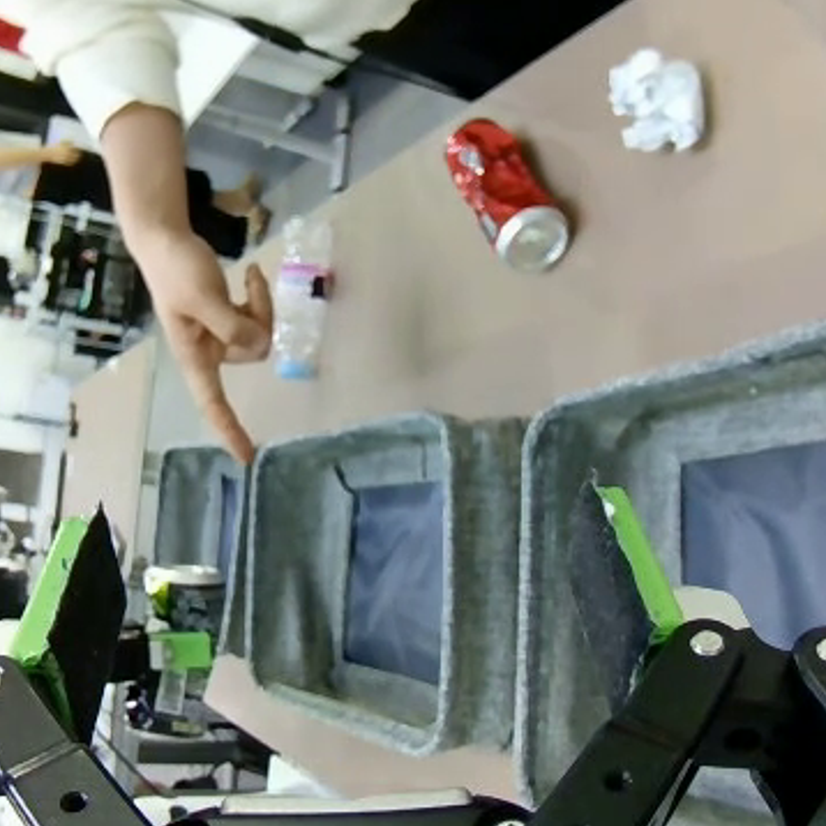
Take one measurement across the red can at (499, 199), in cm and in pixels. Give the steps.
Actual span: about 4.8 cm
Opposite edges: (475, 215), (534, 178)
Span in pixels = sqrt((534 - 475)^2 + (215 - 178)^2) = 70 px
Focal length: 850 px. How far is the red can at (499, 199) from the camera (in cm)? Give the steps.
Depth = focal length * actual span / span in pixels = 850 * 4.8 / 70 = 58.3 cm
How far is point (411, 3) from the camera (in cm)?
71.5
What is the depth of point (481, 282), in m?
0.639
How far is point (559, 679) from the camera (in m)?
0.387
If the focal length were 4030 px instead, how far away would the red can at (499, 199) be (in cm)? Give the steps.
Depth = focal length * actual span / span in pixels = 4030 * 4.8 / 70 = 276.3 cm
